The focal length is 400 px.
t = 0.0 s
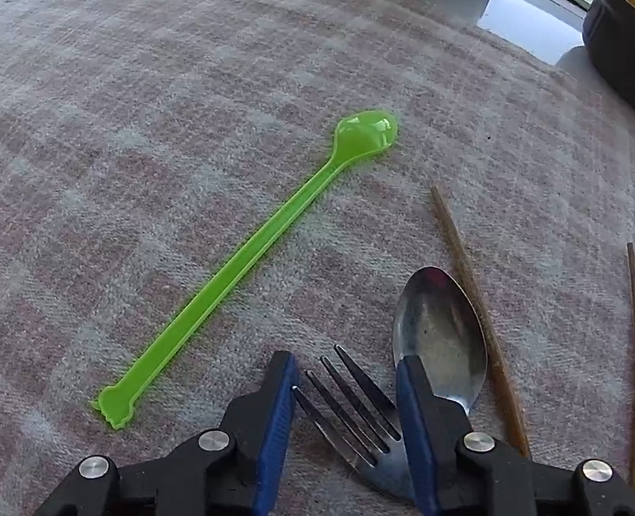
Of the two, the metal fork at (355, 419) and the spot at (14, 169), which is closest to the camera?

The metal fork at (355, 419)

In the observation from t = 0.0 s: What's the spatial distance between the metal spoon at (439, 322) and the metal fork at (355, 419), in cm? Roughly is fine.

4 cm

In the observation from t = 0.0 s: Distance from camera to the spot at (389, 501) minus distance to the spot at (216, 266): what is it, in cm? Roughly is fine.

-3 cm

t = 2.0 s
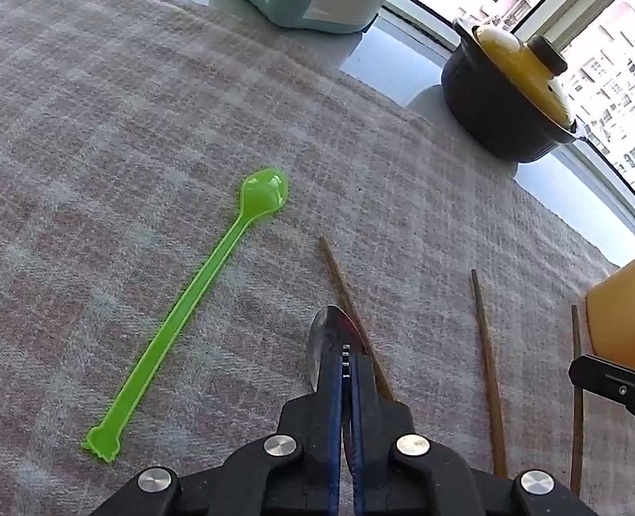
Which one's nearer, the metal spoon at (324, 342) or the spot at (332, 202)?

The metal spoon at (324, 342)

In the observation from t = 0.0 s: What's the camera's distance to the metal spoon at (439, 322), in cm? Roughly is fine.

13 cm

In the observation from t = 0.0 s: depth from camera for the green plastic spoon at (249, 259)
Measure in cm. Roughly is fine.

14 cm

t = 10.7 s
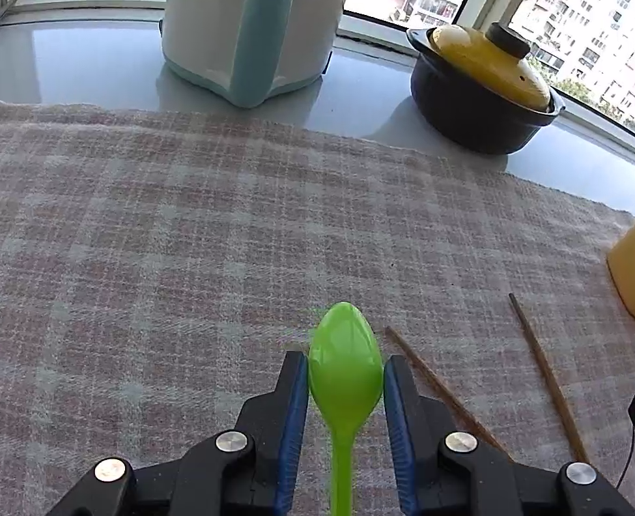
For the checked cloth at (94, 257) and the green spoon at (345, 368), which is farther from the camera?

The checked cloth

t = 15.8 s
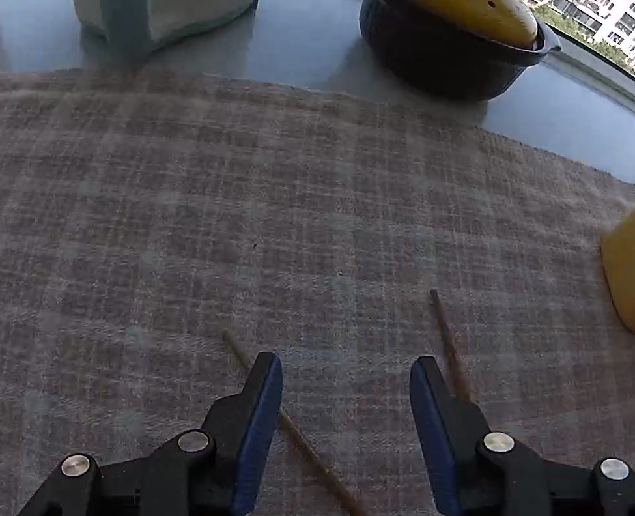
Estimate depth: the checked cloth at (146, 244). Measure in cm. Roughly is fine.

19 cm

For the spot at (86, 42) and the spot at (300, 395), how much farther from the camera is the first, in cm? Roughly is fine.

8 cm

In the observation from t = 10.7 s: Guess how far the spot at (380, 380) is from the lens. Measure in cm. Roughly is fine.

12 cm

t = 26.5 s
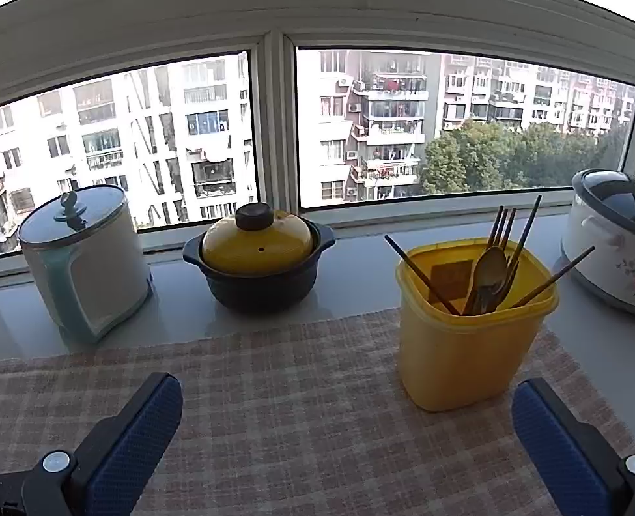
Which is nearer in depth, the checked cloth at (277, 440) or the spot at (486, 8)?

The checked cloth at (277, 440)

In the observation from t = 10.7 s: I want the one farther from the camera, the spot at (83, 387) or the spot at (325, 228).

The spot at (325, 228)

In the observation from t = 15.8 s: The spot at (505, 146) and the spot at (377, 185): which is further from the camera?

The spot at (505, 146)

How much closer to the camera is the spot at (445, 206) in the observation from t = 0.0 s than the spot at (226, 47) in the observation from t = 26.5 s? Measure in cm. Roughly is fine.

34 cm

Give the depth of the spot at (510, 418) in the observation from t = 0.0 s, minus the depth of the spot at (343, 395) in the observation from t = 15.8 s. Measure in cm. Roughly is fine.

-6 cm

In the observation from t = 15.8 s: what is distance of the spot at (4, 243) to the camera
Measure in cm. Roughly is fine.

17 cm

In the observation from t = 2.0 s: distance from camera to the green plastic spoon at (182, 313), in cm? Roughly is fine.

17 cm

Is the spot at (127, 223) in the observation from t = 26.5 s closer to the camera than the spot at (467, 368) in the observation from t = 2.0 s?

No

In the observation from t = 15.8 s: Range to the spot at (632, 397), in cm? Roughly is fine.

21 cm

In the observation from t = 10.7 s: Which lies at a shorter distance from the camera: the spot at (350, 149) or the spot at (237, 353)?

The spot at (237, 353)

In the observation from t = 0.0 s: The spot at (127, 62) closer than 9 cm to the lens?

No

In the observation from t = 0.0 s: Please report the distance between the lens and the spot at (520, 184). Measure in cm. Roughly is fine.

18 cm

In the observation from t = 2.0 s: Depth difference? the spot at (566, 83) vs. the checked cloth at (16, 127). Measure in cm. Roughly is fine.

33 cm

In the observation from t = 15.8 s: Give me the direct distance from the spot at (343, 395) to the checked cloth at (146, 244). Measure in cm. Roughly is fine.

12 cm

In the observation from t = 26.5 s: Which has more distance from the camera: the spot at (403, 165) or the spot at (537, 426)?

The spot at (403, 165)

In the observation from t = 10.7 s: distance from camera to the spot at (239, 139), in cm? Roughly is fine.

30 cm

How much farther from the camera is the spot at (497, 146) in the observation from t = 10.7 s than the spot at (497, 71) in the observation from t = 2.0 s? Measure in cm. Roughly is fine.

6 cm

